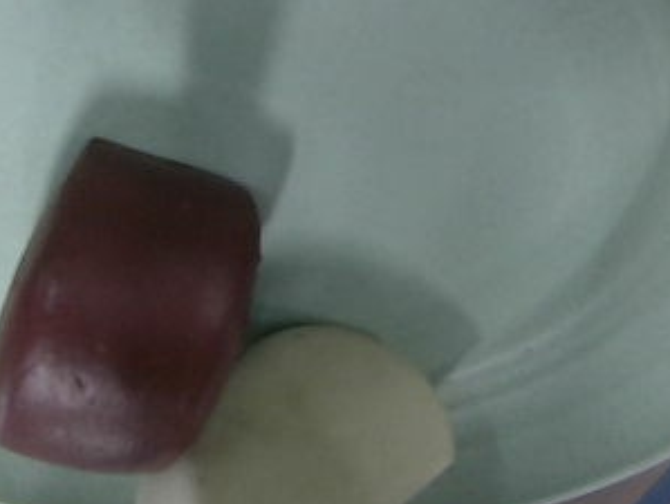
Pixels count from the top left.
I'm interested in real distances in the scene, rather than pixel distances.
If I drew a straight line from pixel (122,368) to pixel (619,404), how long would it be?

~0.107 metres

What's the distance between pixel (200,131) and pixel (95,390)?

~0.045 metres

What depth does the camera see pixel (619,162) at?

~0.178 metres

